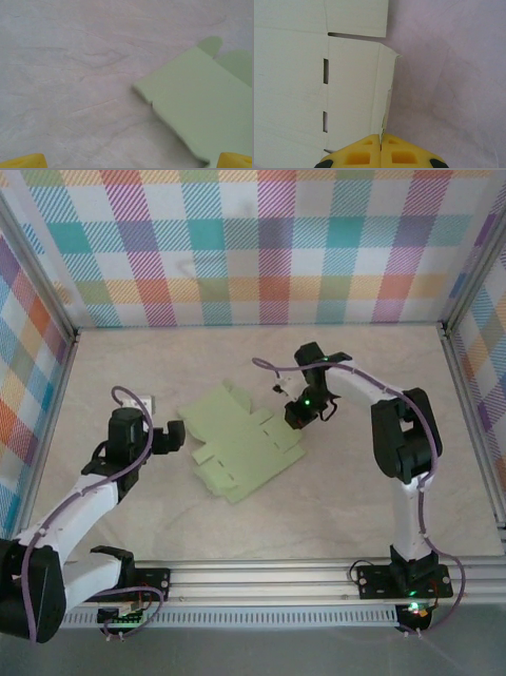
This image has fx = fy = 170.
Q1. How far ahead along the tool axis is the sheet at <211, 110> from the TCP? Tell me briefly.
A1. About 14.5 cm, forward only.

